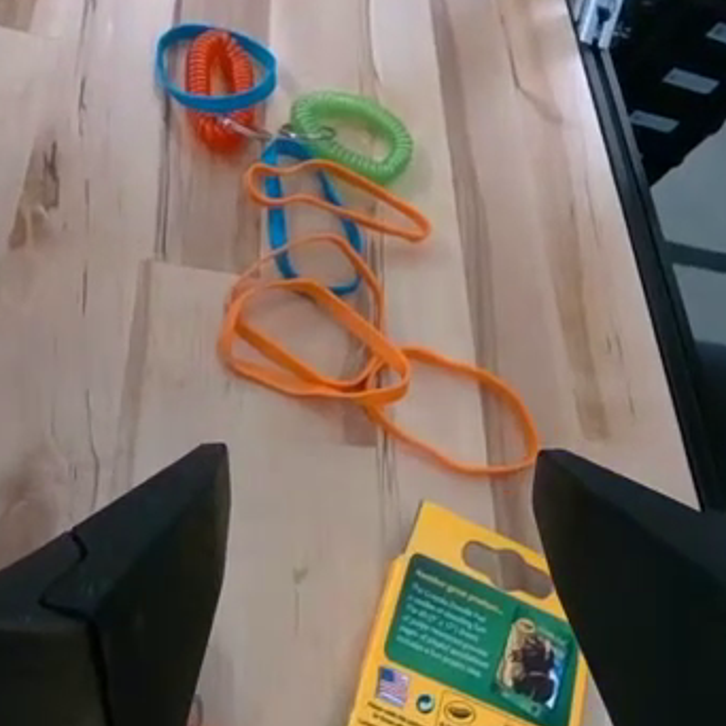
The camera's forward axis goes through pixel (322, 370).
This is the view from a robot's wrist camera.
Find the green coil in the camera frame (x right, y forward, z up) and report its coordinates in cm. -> 0.1, 29.9, 11.4
